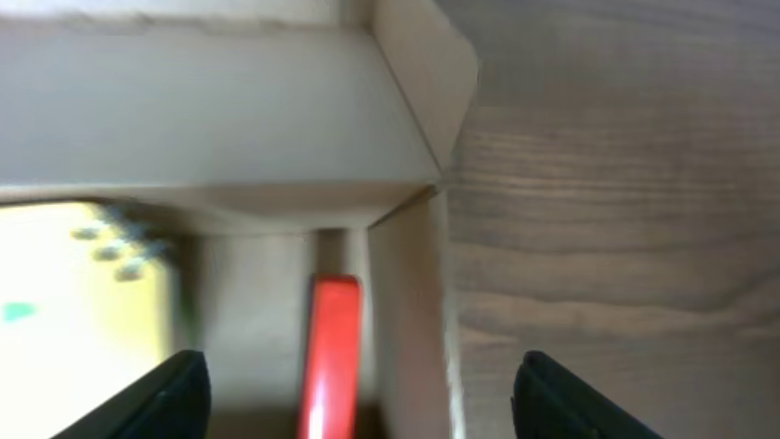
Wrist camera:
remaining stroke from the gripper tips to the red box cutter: 6.8 cm
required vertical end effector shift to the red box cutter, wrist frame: Down by 7.9 cm
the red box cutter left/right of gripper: Left
